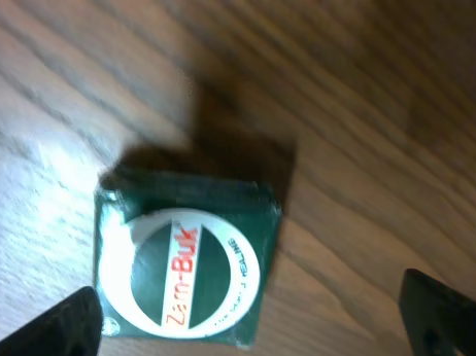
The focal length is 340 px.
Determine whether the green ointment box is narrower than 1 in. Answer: no
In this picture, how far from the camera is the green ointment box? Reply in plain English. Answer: Estimated at 4.2 in.
